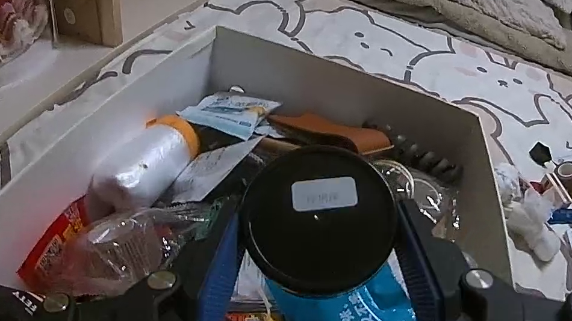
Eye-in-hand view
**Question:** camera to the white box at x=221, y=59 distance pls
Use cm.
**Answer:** 34.9 cm

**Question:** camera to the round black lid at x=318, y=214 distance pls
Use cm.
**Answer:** 10.9 cm

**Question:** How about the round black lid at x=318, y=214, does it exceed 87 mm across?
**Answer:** Nope

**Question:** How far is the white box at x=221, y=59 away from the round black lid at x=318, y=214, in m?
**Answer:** 0.271 m

